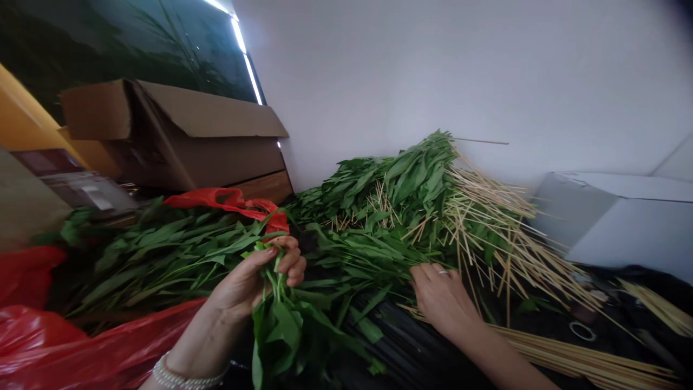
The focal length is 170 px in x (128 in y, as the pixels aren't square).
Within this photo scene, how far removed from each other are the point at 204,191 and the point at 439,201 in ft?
1.688

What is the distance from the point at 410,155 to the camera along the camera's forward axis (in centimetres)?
42.8

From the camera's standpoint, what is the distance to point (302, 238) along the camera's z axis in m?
0.514

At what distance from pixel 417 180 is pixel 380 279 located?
0.303 m

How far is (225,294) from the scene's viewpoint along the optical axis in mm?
177

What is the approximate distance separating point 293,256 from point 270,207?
19.6cm

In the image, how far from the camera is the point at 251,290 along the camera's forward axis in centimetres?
18.9

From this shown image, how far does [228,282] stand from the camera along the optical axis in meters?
0.177

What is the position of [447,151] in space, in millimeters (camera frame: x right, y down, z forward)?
(254, -163, 453)

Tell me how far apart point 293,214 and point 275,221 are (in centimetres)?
36.0

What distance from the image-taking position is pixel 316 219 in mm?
628

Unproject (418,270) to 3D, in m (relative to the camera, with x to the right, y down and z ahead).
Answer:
(0.114, 0.167, 0.290)

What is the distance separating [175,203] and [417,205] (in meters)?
0.554

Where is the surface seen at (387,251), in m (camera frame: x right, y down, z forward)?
(0.077, 0.155, 0.367)

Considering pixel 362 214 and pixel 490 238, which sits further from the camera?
pixel 362 214

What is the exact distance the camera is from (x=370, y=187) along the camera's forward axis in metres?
0.603

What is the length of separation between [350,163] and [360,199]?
0.176 m

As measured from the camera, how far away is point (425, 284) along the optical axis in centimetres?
26.2

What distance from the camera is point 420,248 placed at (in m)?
0.421
